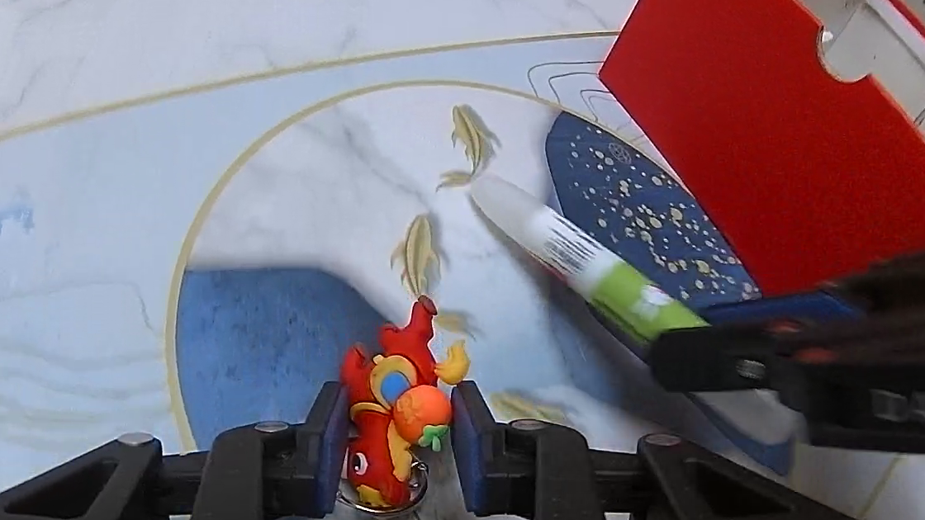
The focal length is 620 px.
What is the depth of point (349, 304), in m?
0.198
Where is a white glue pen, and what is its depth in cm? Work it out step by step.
Position in the image: (600, 275)
Endpoints: (567, 283), (597, 243)
Size in pixels = √((597 - 567)² + (283 - 243)²) = 50 px
Physical size ≈ 1.7 cm
Distance = focal length · physical size / size in pixels = 620 · 1.7 / 50 = 21.1 cm
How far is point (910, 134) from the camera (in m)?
0.169
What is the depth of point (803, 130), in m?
0.214
